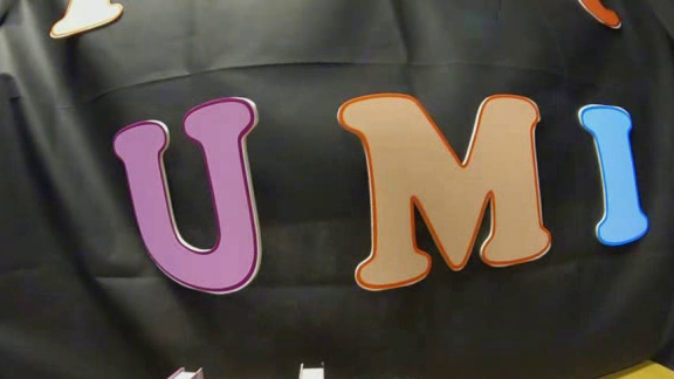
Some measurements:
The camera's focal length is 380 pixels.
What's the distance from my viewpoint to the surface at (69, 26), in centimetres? about 70.2 centimetres
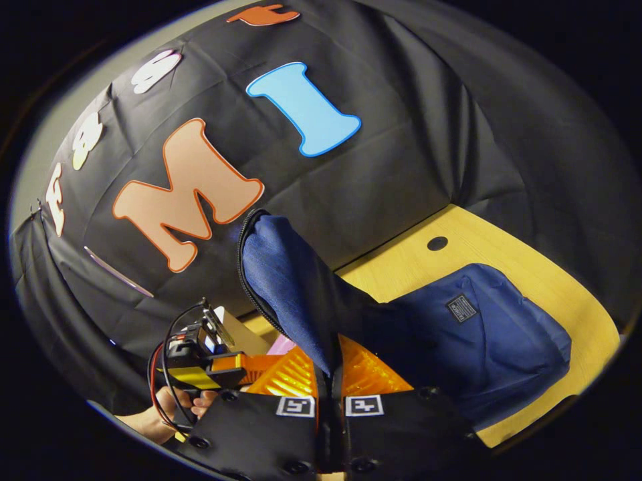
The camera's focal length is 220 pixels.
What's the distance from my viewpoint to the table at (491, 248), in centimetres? about 35.5 centimetres
